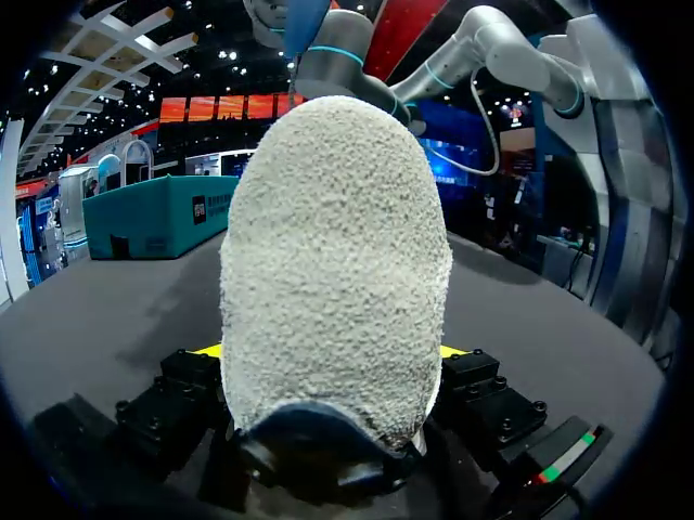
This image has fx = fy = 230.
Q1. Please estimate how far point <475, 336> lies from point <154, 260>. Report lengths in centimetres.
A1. about 47.1 cm

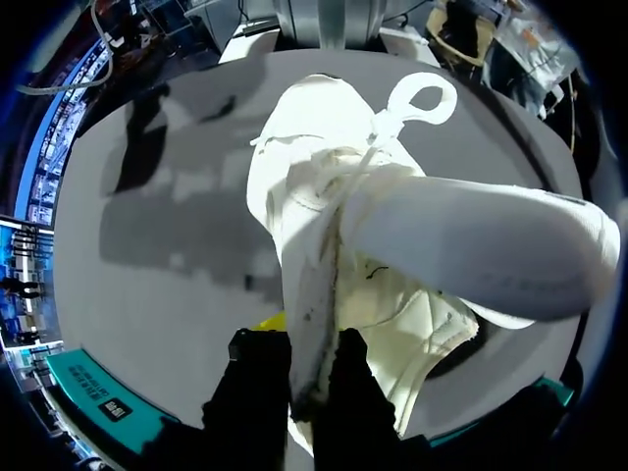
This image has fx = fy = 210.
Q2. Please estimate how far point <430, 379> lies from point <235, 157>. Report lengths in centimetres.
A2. about 36.1 cm

